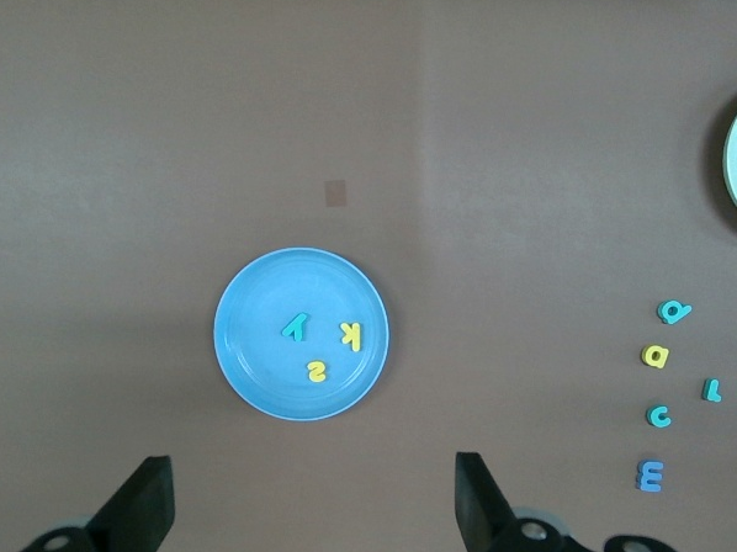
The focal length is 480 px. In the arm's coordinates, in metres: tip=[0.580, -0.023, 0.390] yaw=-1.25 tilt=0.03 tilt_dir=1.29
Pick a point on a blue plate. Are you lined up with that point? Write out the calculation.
Blue plate: at (289, 311)
Where the gripper would land: (346, 312)
Error right in the image ≈ -0.068 m
Error up in the image ≈ 0.002 m
Image right, in the arm's axes = (cos(yaw), sin(yaw)) = (cos(-1.25), sin(-1.25)) = (0.315, -0.949)
Image up, in the arm's axes = (-sin(yaw), cos(yaw)) = (0.949, 0.315)
Move = error right * image right + error up * image up = -0.068 * (0.315, -0.949) + 0.002 * (0.949, 0.315) = (-0.020, 0.065) m
New position = tip + move = (0.580, -0.023) + (-0.020, 0.065) = (0.560, 0.042) m
Length of the move = sqrt((-0.020)^2 + 0.065^2) = 0.068 m
Lined up (within 0.02 m)? 0.068 >= 0.02, so no
